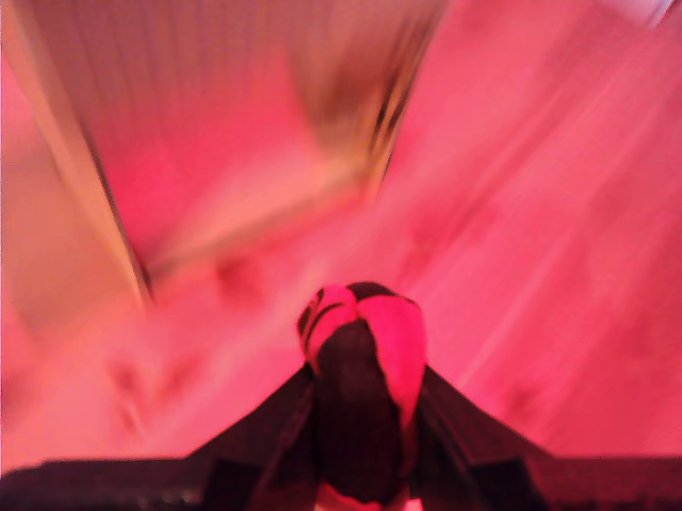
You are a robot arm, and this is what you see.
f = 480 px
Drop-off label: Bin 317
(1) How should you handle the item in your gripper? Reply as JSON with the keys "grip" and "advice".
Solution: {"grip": "gentle but secure", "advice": "It looks soft, so squeeze only enough to keep it from slipping, and lower it before letting go."}
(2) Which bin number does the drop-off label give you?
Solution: Bin 317
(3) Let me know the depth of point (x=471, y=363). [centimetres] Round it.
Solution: 27 centimetres
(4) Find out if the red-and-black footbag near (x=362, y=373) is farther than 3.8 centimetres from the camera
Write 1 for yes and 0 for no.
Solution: 1
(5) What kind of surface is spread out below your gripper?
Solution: It looks like a wood-grained surface, tinted pinkish red by the lighting.
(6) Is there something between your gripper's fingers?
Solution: Yes, there is.
